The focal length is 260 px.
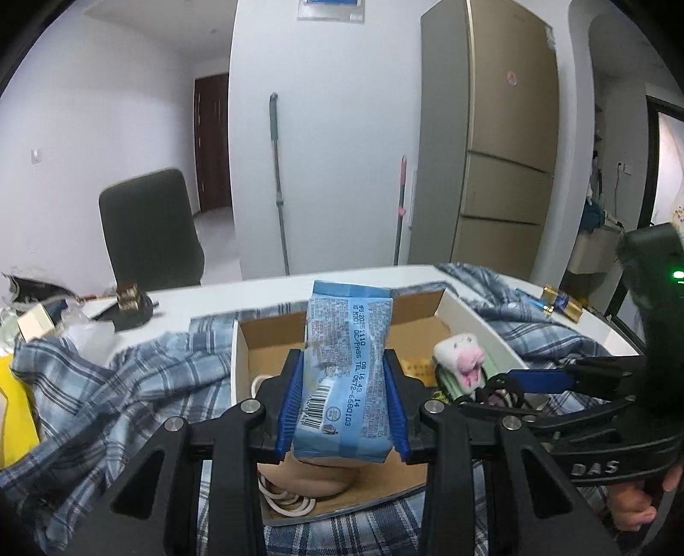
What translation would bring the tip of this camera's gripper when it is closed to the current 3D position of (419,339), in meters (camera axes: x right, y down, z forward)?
(0.086, 0.022, 0.150)

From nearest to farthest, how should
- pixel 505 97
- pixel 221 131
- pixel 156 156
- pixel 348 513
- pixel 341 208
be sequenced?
pixel 348 513 → pixel 505 97 → pixel 341 208 → pixel 156 156 → pixel 221 131

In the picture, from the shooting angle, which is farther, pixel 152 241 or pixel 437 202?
pixel 437 202

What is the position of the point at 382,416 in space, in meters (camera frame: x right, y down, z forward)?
(0.016, 0.051, 0.095)

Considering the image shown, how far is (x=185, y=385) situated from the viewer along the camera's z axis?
0.199m

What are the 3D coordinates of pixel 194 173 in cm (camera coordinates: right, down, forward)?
(-220.7, -171.9, 320.0)

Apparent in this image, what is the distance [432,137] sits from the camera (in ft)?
3.337

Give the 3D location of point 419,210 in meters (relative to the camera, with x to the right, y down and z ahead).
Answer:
(0.401, -0.406, 1.287)

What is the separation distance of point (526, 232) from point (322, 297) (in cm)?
121.8

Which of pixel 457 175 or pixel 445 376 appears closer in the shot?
pixel 445 376

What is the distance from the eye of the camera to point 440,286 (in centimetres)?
39.1

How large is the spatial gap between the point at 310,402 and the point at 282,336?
0.171 m

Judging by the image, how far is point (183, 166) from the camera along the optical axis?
2832mm

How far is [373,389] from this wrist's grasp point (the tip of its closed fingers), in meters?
0.035

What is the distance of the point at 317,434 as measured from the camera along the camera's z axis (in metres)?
0.089

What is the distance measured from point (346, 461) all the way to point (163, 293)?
1.269 feet

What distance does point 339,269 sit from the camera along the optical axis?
1491 millimetres

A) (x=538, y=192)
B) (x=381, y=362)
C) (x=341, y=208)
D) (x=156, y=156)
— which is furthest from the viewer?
(x=156, y=156)

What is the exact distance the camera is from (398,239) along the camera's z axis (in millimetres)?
1096

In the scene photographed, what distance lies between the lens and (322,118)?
3.486 feet

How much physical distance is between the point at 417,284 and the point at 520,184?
0.853 metres

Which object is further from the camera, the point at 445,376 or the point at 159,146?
the point at 159,146

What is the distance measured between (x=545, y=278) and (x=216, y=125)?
4158mm

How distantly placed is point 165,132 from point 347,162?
2611mm

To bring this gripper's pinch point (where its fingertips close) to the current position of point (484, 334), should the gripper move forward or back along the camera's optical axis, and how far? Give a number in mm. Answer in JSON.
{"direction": "forward", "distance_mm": 112}

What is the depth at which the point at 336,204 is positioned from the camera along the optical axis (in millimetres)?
1300

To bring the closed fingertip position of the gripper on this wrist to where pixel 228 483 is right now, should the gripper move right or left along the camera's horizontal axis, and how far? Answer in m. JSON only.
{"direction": "left", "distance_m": 0.026}
